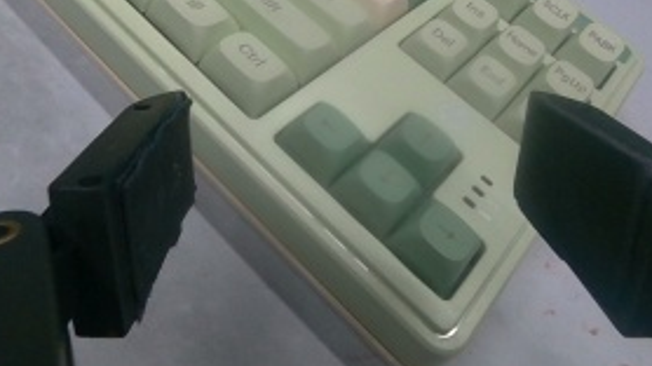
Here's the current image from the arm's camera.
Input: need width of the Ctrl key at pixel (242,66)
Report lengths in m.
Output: 0.022
